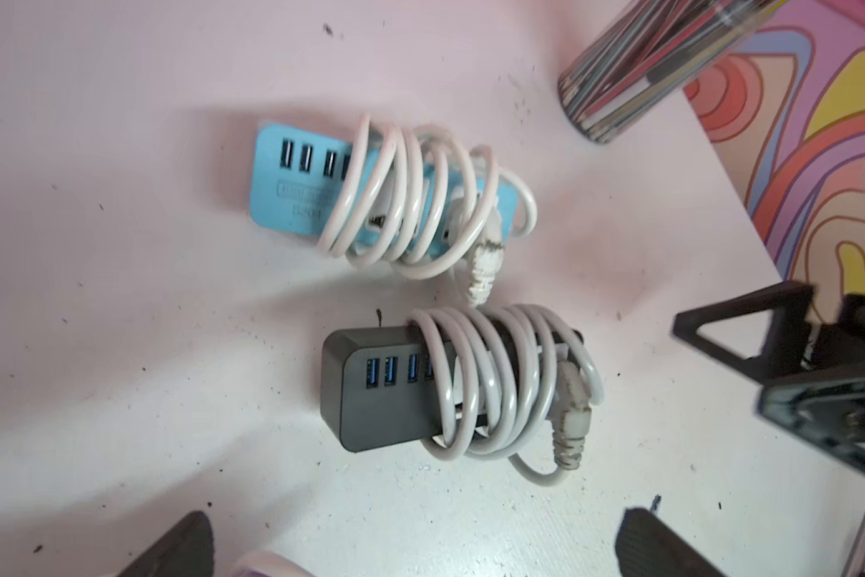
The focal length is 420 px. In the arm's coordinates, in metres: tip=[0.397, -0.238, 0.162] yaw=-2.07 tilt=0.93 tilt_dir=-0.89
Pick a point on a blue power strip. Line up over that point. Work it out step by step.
Blue power strip: at (302, 160)
Going straight down, the gripper lands at: (290, 501)
Error right in the image ≈ -0.020 m (measured in the arm's xy plane; from this camera angle, the point appears right of the landing spot)
Error up in the image ≈ 0.153 m
Image right, in the arm's axes = (cos(yaw), sin(yaw)) = (cos(-2.07), sin(-2.07)) = (-0.479, -0.878)
Image up, in the arm's axes = (-sin(yaw), cos(yaw)) = (0.878, -0.479)
Move = error right · image right + error up · image up = -0.020 · (-0.479, -0.878) + 0.153 · (0.878, -0.479) = (0.144, -0.056) m
Goal = tip + move = (0.397, -0.238) + (0.144, -0.056) = (0.541, -0.294) m
Distance to move = √(0.144² + (-0.056)²) = 0.155 m
Lined up before the move (within 0.02 m)? 0.155 ≥ 0.02, so no
